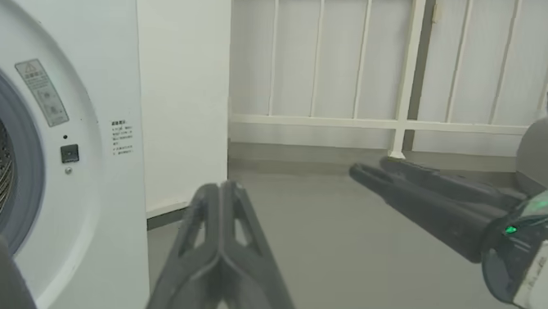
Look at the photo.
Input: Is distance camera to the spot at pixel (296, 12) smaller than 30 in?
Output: No
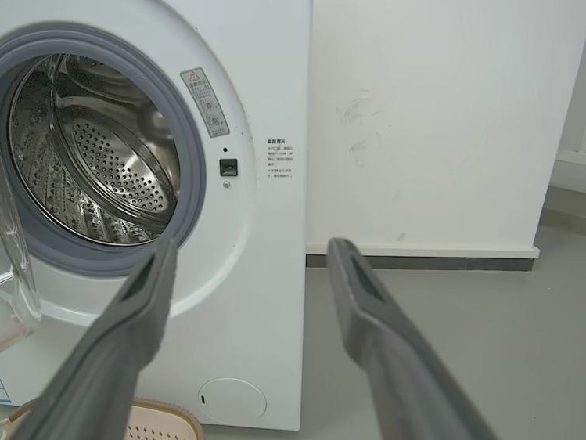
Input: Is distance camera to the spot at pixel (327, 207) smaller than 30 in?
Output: No
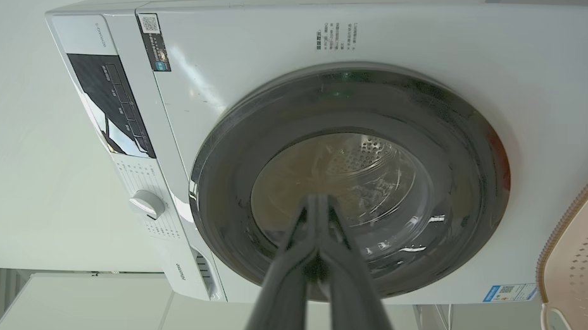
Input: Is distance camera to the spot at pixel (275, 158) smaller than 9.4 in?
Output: No
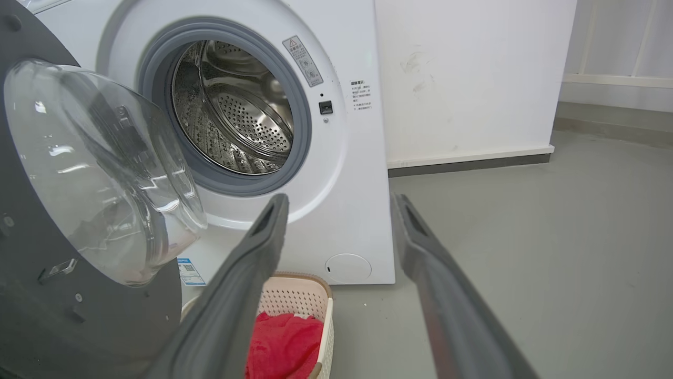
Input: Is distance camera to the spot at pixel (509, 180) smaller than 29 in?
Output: No
